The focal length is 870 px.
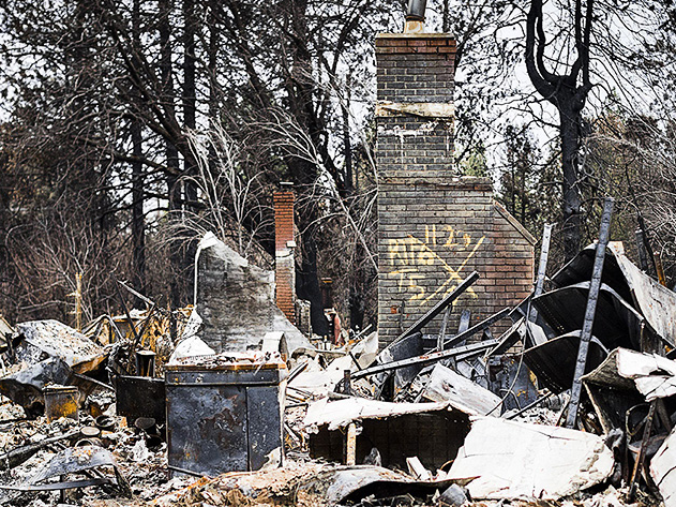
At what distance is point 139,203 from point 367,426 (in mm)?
18943

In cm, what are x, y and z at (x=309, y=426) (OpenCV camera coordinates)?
(-22, 132, 658)

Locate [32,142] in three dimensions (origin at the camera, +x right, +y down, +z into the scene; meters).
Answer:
(-7.77, -2.84, 21.90)

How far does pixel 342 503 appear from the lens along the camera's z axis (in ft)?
17.5

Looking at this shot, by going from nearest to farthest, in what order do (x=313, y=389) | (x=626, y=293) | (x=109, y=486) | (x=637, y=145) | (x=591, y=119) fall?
(x=109, y=486), (x=626, y=293), (x=313, y=389), (x=637, y=145), (x=591, y=119)

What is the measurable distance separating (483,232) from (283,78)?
42.5 ft

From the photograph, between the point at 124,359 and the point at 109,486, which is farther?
the point at 124,359

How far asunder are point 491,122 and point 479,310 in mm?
12939

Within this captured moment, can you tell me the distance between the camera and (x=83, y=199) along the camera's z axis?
22834 mm

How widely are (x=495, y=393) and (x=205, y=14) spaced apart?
59.1 feet

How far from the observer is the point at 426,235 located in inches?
404

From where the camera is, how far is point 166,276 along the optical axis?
27079 mm

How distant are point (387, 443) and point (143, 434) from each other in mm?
2972

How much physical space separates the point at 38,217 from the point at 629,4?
1655cm

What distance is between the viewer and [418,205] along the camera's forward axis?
1028 centimetres

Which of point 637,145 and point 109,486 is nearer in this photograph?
point 109,486

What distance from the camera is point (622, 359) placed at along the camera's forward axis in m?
6.06

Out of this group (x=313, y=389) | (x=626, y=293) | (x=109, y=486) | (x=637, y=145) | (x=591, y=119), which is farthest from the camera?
(x=591, y=119)

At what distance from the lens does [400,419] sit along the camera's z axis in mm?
6418

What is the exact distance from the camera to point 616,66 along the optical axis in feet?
61.2

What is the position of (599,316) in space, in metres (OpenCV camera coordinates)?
(2.23, 0.54, 7.56)

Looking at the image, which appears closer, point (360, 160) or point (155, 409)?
point (155, 409)

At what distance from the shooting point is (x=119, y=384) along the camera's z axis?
8982 millimetres
